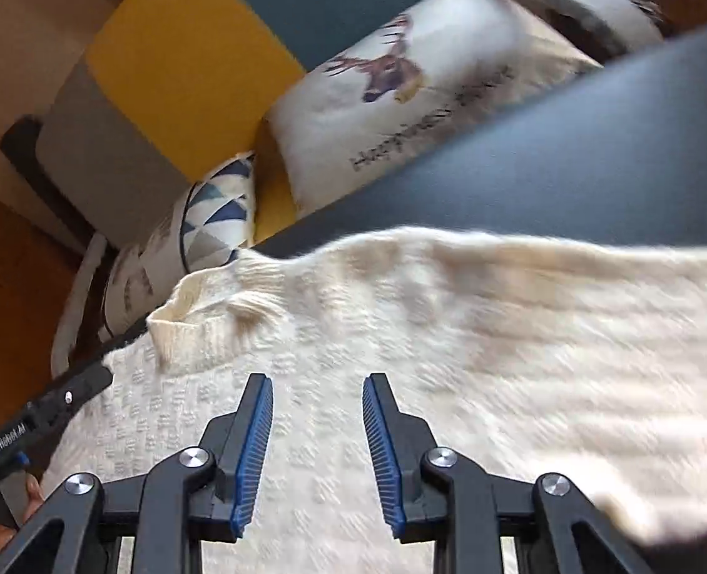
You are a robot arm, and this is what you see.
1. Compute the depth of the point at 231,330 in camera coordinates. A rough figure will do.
29 cm
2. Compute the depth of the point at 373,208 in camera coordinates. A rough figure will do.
29 cm
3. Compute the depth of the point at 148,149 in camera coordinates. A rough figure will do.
78 cm
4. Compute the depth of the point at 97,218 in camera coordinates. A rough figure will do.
92 cm
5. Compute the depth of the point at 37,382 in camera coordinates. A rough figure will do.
100 cm
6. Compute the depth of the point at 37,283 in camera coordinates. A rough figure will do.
113 cm
